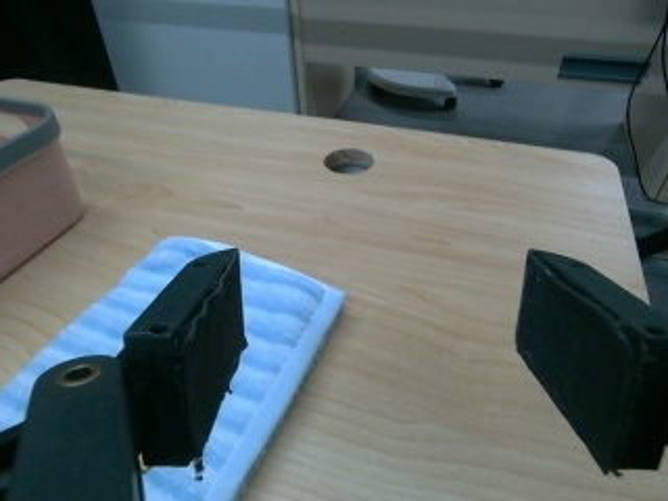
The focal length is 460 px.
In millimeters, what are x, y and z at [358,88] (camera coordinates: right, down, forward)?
(109, -733, 2050)

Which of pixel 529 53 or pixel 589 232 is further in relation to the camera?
pixel 529 53

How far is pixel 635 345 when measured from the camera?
0.208 feet

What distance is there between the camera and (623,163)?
1.509m

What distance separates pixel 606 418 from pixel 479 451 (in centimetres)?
17.6

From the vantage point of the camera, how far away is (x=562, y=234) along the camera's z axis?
13.81 inches

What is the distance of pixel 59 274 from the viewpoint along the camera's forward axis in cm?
33.6

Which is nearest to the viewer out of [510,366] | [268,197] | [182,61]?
[510,366]

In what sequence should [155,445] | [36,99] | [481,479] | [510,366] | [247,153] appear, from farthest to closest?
[36,99] > [247,153] > [510,366] > [481,479] > [155,445]

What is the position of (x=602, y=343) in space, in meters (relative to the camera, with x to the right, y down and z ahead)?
(0.042, 0.015, 0.070)

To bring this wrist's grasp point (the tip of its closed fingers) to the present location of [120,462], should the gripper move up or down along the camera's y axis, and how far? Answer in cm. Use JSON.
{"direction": "down", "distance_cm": 1.6}

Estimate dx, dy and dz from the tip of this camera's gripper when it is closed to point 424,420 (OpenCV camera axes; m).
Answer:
(0.037, 0.084, 0.127)

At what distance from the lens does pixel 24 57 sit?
1.338 metres

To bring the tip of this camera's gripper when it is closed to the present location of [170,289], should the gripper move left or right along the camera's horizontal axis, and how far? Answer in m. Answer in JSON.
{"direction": "left", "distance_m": 0.040}

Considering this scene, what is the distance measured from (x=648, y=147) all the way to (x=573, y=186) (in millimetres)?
1241

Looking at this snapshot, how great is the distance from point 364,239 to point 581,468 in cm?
20.3

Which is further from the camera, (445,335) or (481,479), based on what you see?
(445,335)

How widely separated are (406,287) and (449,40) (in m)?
1.209

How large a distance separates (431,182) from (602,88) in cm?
110.5

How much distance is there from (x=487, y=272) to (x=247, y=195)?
21.5cm

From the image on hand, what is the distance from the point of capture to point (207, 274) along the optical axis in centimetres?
8.7

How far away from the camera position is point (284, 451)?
229mm

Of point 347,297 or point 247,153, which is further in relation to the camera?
point 247,153

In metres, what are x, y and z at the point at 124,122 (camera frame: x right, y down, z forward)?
(-0.245, -0.150, 0.532)

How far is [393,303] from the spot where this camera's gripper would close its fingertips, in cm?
19.5

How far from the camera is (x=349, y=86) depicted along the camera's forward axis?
1.979 m

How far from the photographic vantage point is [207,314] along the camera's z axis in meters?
0.078
